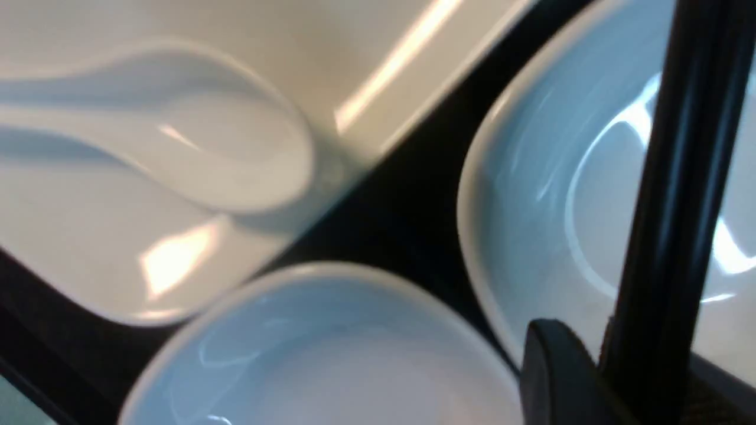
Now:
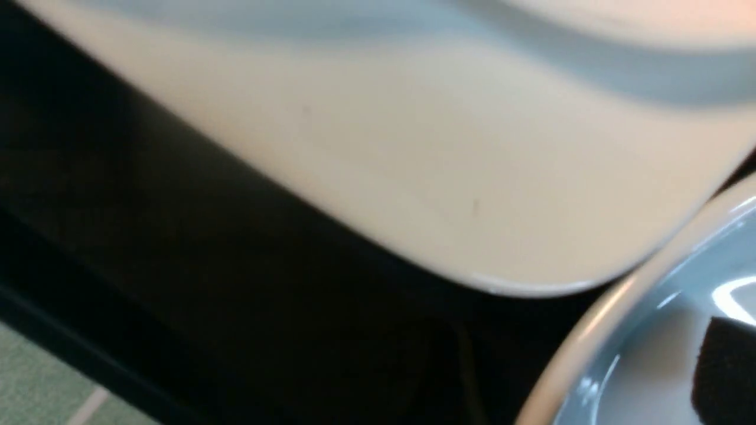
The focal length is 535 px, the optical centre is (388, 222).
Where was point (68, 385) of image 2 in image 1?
out of view
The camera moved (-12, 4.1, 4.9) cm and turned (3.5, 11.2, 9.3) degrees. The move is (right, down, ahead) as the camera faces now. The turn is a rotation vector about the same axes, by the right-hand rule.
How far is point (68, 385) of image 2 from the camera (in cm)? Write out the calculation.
Match in image 1: out of view, so can't triangulate
Depth by eye ~ 10.5 cm
